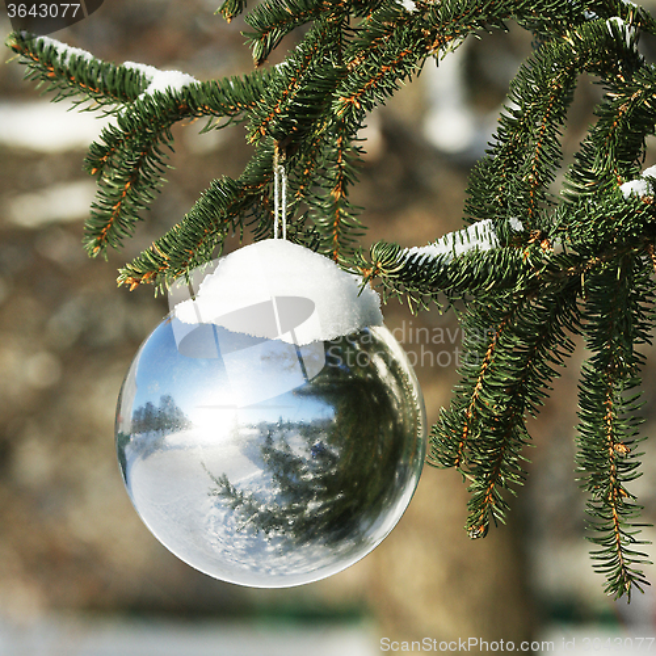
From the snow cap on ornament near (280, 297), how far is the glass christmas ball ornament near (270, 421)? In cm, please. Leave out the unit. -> 3.1
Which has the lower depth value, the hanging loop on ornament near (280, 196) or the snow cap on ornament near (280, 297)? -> snow cap on ornament
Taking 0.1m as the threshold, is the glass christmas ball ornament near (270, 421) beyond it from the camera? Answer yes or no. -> yes
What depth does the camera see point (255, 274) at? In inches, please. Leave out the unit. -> 9.6
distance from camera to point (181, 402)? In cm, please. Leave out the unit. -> 23.9
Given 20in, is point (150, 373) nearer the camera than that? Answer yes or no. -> yes
